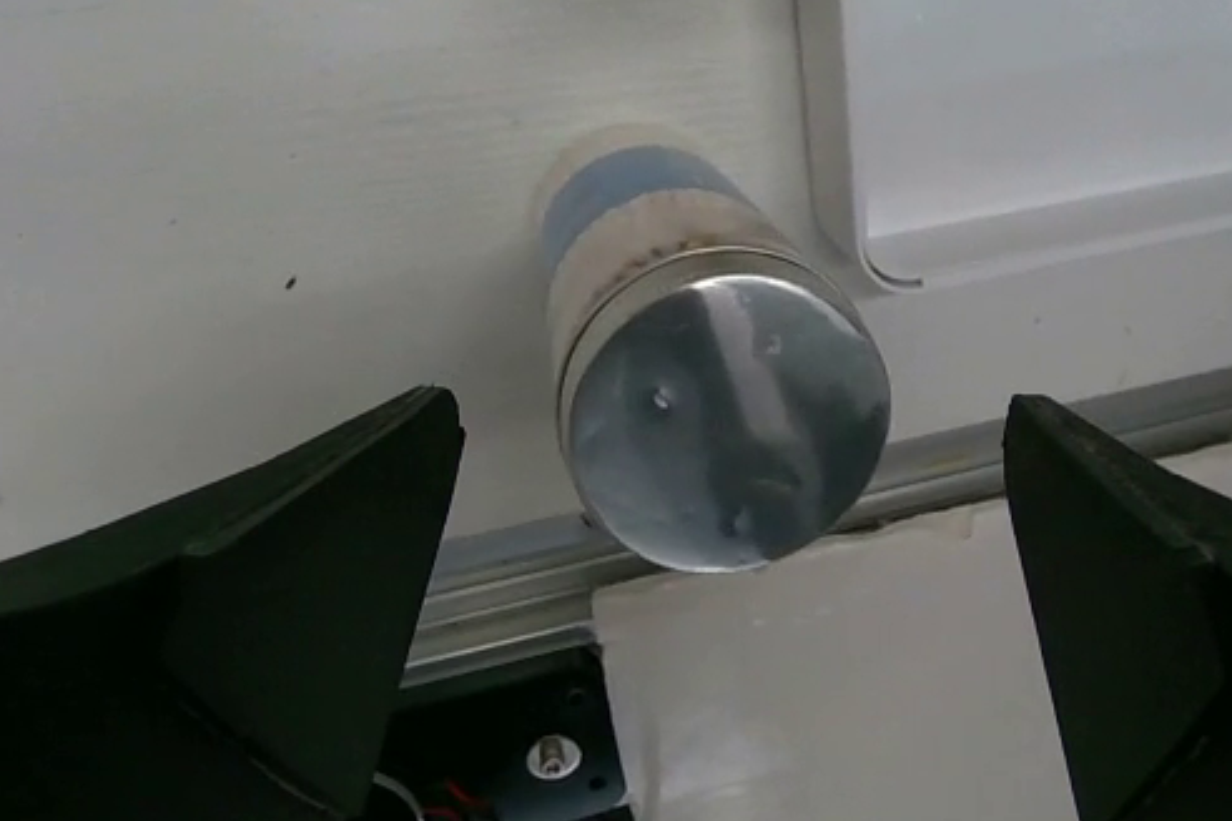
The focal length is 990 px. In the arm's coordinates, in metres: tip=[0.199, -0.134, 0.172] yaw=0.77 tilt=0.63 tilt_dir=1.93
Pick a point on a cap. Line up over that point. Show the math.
Cap: at (723, 420)
Going straight down, the gripper lands at: (704, 378)
Gap right in the image ≈ 0.004 m
Gap up in the image ≈ -0.008 m
Image right, in the arm's axes = (cos(yaw), sin(yaw)) = (cos(0.77), sin(0.77)) = (0.718, 0.696)
Image up, in the arm's axes = (-sin(yaw), cos(yaw)) = (-0.696, 0.718)
Move = gap right · image right + gap up · image up = 0.004 · (0.718, 0.696) + (-0.008) · (-0.696, 0.718) = (0.008, -0.003) m
Goal = tip + move = (0.199, -0.134) + (0.008, -0.003) = (0.207, -0.137) m
Distance to move = √(0.008² + (-0.003)²) = 0.009 m
Lined up before moving (within 0.02 m)? 0.009 < 0.02, so yes
